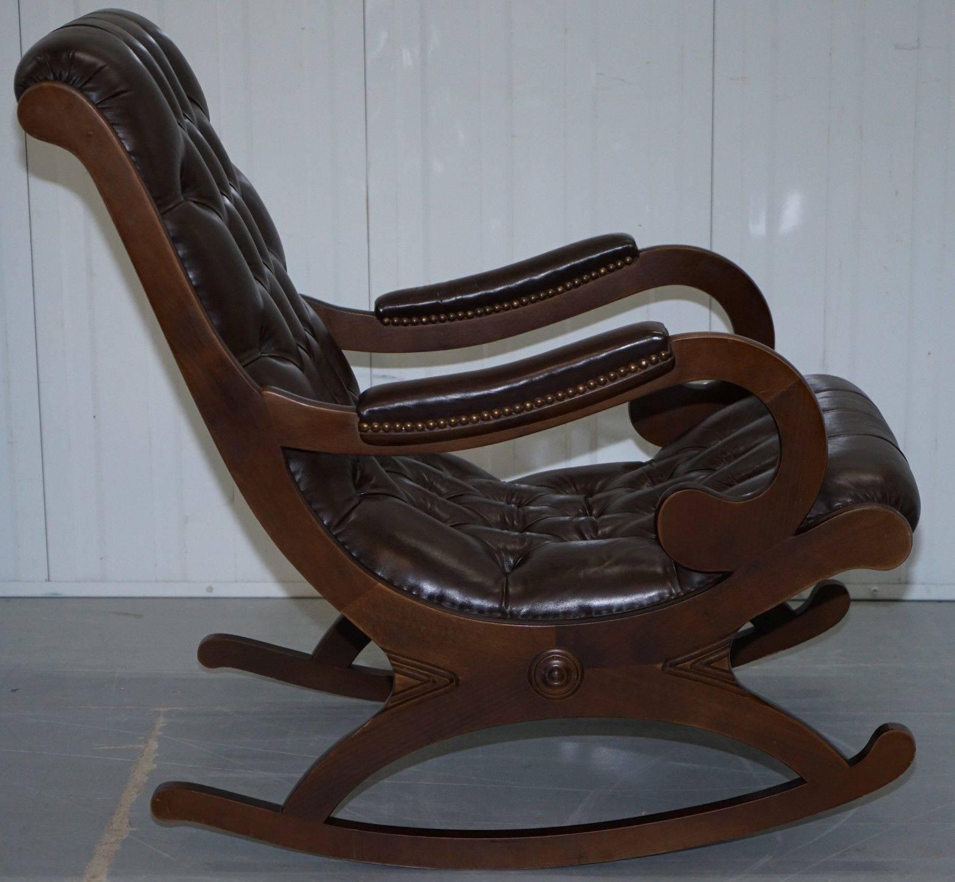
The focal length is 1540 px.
(1) What's the distance from my viewpoint to the scrolled wooden arm at pixel (683, 507)? Answer in a sentence.
Solution: From the viewpoint of this photo, the scrolled wooden arm at pixel (683, 507) is 5.4 feet away.
(2) The length of the scrolled wooden arm at pixel (683, 507) is what? Answer in a sentence.
Solution: In real life, the scrolled wooden arm at pixel (683, 507) is about 1.9 feet long.
(3) Find the depth of the tufted leather backrest. Answer in a sentence.
Solution: The range from the camera to the tufted leather backrest is 5.6 feet.
